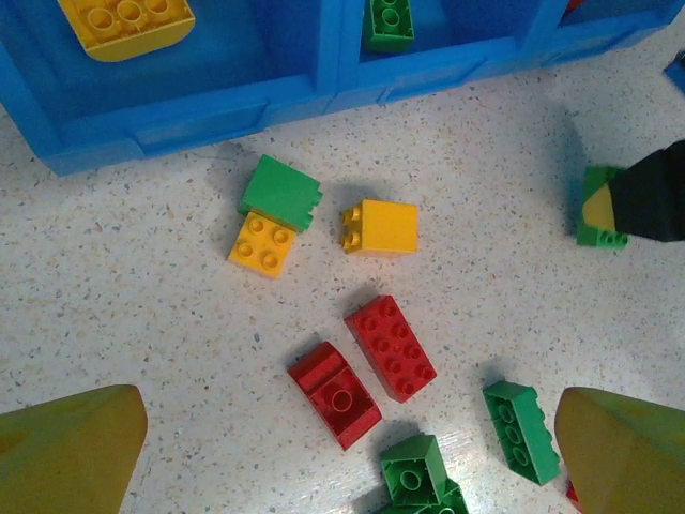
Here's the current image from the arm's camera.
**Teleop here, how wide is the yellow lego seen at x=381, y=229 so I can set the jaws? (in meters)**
0.034m

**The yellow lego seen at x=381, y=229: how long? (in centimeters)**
4.8cm

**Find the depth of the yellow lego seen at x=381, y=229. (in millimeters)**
262mm

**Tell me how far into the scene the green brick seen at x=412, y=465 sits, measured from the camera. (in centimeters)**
26.6cm

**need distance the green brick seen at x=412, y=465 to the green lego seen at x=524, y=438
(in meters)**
0.080m

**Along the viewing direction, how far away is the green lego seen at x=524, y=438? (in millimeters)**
278mm

